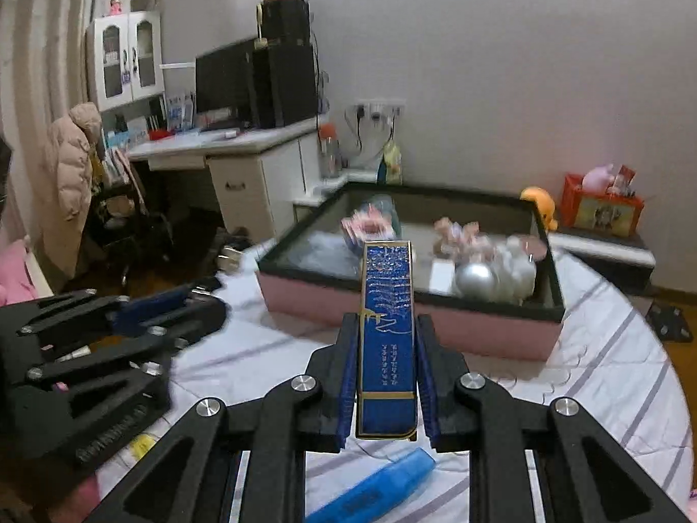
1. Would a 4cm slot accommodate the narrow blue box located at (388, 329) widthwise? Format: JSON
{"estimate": true}
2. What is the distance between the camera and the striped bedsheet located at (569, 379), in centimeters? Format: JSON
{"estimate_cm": 21.3}
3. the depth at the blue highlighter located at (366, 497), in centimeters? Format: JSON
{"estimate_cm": 14.2}
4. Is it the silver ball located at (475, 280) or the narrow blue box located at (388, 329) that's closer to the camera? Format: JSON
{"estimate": "narrow blue box"}
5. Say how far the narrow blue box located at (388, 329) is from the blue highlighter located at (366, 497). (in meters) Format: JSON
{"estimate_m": 0.125}
